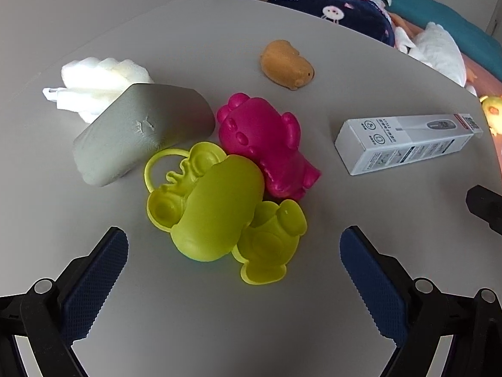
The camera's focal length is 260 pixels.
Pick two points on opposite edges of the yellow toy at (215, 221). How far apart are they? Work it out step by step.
Physical span ≈ 5.1 cm
Endpoints: (198, 260), (244, 157)
Span in the image = √((244 - 198)² + (260 - 157)²) = 113 px
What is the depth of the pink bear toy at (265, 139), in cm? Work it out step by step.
Physical span ≈ 6.3 cm
Endpoints: (227, 103), (313, 184)
Span in the image = √((313 - 227)² + (184 - 103)²) = 118 px
Distance from the camera = focal length × physical span / span in the image = 260 × 6.3 / 118 = 13.9 cm
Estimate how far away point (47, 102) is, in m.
0.19
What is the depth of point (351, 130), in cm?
14.9
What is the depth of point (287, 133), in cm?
13.4
